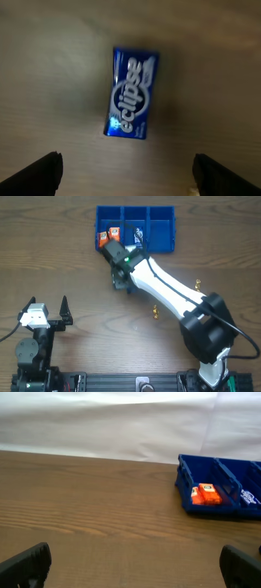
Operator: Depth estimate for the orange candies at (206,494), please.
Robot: around 39.9 cm
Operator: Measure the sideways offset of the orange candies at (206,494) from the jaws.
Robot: 15.2 cm right
